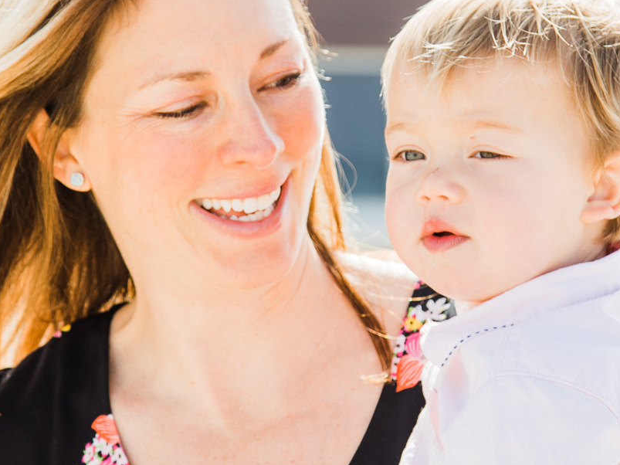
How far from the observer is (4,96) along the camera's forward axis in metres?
2.18

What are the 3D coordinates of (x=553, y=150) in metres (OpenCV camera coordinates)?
(0.29, -0.10, 1.51)

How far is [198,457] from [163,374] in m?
0.20

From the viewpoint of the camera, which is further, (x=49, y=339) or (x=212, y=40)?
(x=49, y=339)

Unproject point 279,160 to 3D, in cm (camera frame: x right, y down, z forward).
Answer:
(-5, -11, 203)

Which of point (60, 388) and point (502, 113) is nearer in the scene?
point (502, 113)

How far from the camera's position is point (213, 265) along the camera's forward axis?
2.03 meters

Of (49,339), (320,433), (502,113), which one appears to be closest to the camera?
(502,113)

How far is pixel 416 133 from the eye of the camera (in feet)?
5.20

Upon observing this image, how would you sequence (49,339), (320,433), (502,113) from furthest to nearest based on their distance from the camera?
(49,339), (320,433), (502,113)

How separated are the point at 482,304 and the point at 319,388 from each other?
1.97 feet

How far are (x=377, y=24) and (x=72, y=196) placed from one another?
1756cm

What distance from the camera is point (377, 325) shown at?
6.91 ft

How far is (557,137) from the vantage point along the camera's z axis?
1.51 metres

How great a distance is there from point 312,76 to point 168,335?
497 millimetres

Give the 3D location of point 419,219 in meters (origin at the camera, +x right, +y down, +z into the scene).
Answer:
(0.13, -0.02, 1.55)

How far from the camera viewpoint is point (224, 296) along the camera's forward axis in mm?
2098

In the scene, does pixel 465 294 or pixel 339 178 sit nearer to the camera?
pixel 465 294

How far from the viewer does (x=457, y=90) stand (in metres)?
1.53

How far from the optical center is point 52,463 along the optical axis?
2.00 m

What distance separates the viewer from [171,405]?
2.12 meters

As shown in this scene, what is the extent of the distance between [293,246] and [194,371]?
0.91ft

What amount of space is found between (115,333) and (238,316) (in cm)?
29
